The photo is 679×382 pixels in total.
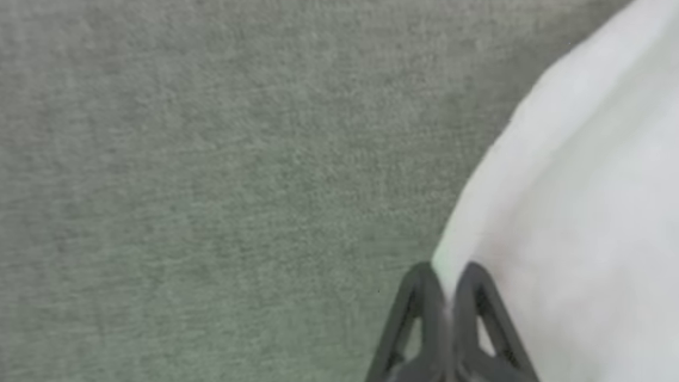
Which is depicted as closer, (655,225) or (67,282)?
(655,225)

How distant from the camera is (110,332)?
12.8 cm

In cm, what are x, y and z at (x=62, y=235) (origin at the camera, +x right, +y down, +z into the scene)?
(-5.4, 0.9, 12.8)

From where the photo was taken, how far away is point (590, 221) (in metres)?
0.101

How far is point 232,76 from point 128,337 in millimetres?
57

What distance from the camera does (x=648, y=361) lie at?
102mm

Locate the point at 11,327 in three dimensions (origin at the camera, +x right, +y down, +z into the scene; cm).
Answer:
(-6.5, 2.8, 13.1)

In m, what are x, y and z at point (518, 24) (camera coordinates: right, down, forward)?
(0.035, -0.033, 0.110)

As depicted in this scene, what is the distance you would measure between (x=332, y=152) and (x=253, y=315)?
0.121 feet

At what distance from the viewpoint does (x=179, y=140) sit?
12.3cm

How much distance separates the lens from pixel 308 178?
11.9 cm

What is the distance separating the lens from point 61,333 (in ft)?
0.426

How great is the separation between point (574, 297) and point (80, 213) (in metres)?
0.098

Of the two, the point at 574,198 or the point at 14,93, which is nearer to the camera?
the point at 574,198

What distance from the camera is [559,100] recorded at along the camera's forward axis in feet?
0.340

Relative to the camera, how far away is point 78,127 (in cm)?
12.6

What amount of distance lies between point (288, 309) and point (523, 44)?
0.071 meters

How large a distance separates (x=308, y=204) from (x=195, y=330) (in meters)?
0.035

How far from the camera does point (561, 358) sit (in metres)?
0.104

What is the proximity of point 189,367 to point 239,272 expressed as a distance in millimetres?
22

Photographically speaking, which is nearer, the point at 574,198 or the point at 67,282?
the point at 574,198
